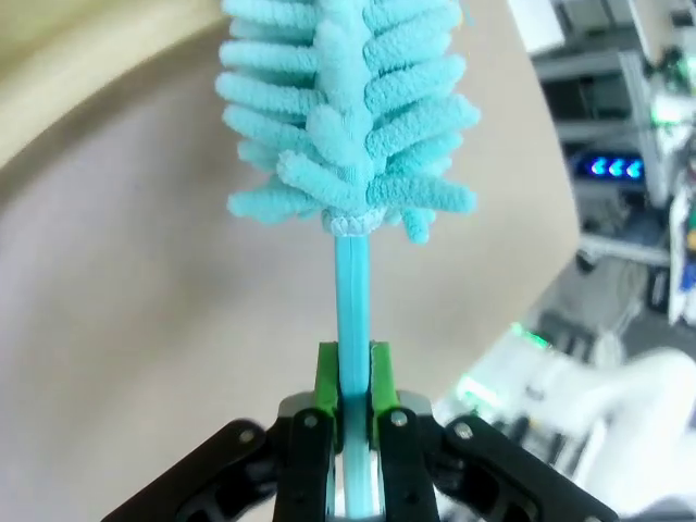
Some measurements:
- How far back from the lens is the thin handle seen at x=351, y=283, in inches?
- The depth is 4.6 in.
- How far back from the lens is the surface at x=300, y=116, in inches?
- The depth is 4.0 in.
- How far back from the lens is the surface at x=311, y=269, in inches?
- The depth is 13.5 in.
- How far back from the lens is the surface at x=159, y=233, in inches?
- The depth is 10.8 in.
